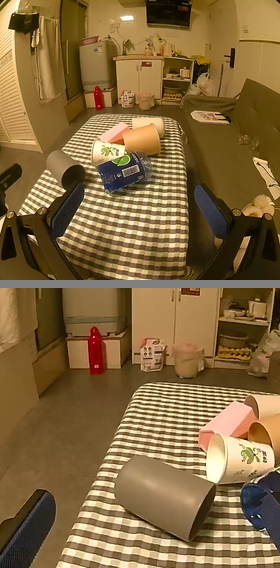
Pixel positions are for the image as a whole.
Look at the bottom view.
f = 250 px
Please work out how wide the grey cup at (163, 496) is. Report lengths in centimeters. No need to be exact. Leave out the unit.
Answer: 7
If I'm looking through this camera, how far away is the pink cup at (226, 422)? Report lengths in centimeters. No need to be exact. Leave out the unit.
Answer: 39
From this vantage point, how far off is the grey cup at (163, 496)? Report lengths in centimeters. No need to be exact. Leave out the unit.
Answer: 25
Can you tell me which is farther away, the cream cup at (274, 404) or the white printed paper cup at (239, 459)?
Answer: cream cup
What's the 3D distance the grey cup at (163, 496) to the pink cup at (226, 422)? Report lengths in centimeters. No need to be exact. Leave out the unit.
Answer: 19
